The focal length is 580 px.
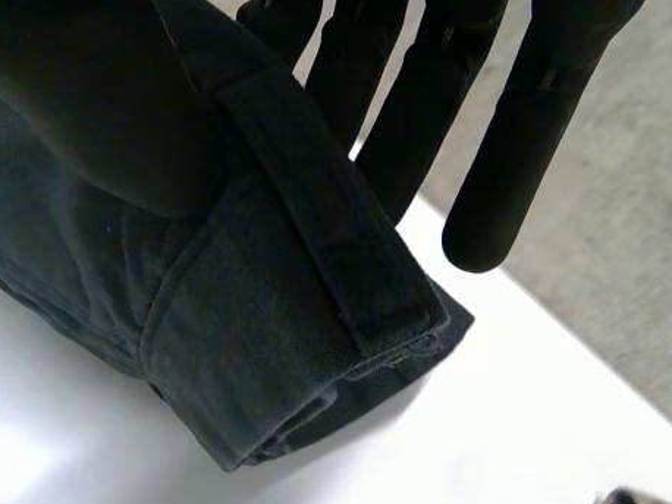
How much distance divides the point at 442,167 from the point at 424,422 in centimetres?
36.4

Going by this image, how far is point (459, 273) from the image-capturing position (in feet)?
1.970

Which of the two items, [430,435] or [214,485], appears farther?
[430,435]

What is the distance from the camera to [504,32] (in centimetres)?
60.3

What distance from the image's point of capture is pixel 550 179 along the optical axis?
0.614m

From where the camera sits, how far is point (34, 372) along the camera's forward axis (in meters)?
0.248

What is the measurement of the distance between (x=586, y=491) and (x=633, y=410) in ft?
0.610

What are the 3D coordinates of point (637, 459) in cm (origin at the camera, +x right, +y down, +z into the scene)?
(25.6, 17.7, 50.8)

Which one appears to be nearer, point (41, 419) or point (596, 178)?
point (41, 419)

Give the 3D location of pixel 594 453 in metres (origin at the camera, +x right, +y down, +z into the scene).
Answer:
(0.206, 0.161, 0.473)

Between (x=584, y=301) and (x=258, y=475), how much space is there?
46.1cm

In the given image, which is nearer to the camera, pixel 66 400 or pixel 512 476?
pixel 66 400

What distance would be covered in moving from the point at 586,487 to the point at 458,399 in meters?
0.115

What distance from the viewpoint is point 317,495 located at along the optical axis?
29.0 cm

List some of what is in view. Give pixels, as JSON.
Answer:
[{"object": "cloth", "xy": [256, 302]}]

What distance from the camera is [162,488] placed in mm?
247

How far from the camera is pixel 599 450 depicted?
482 mm

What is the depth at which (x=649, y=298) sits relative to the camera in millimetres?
594
